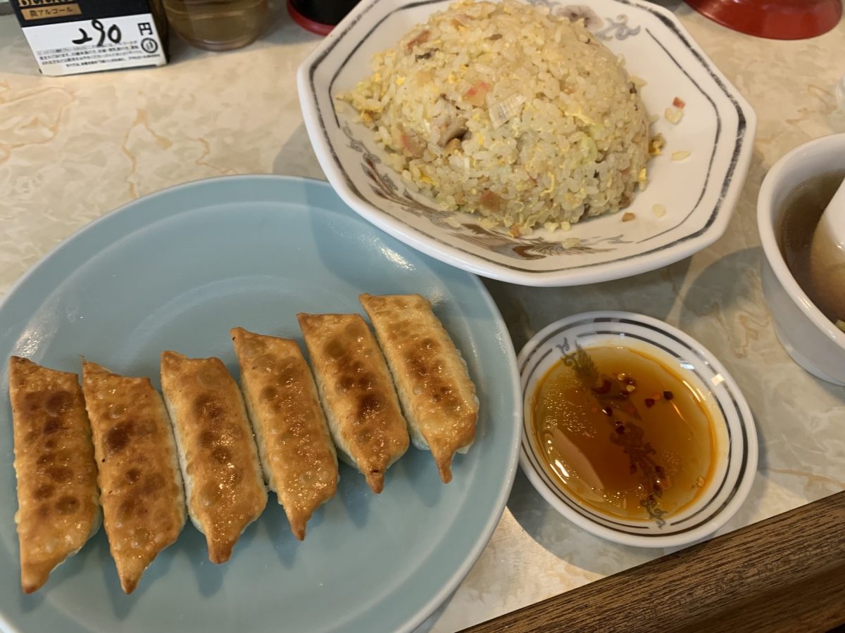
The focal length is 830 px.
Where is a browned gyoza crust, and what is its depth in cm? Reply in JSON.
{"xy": [51, 469], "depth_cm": 29.2}
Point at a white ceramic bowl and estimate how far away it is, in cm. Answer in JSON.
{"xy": [696, 375], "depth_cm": 34.1}
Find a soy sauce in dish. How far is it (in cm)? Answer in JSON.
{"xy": [624, 433], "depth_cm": 33.0}
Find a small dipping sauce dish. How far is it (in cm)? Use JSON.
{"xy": [634, 430], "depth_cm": 33.2}
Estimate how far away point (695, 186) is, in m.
0.341
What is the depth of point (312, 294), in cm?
35.2
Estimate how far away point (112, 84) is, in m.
0.438
